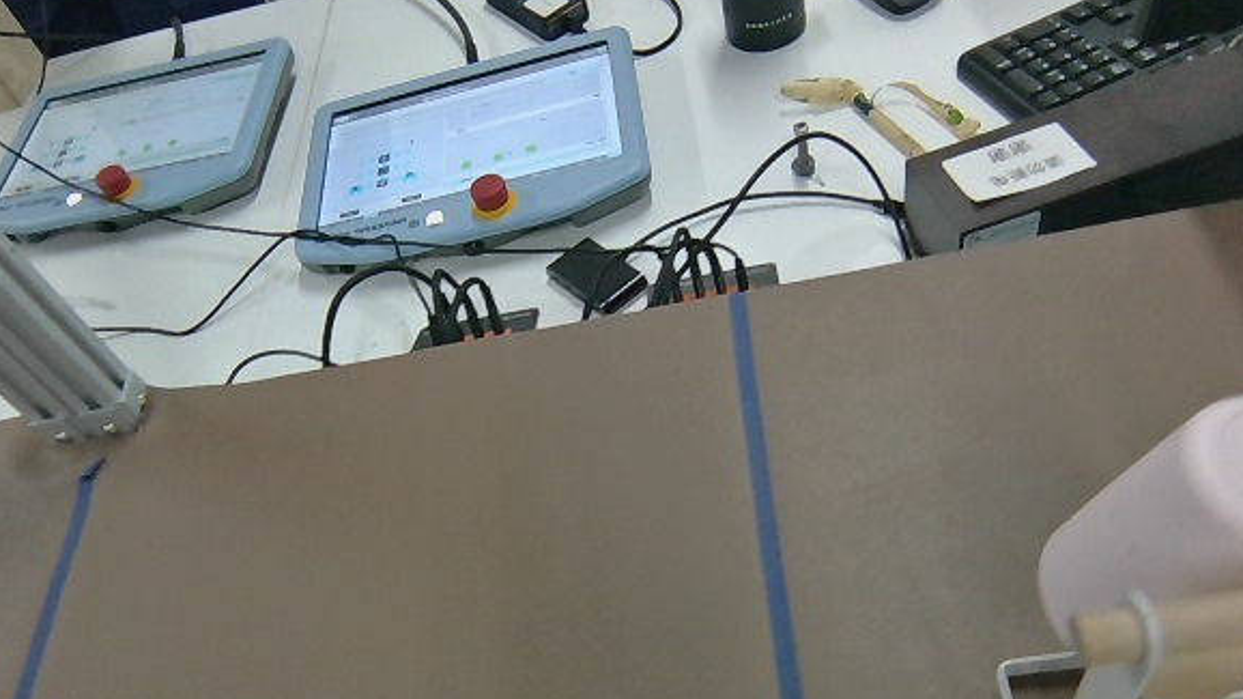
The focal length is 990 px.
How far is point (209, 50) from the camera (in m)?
1.07
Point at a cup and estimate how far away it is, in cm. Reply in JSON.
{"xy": [751, 26], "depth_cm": 84.8}
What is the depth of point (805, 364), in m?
0.53
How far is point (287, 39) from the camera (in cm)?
106.4
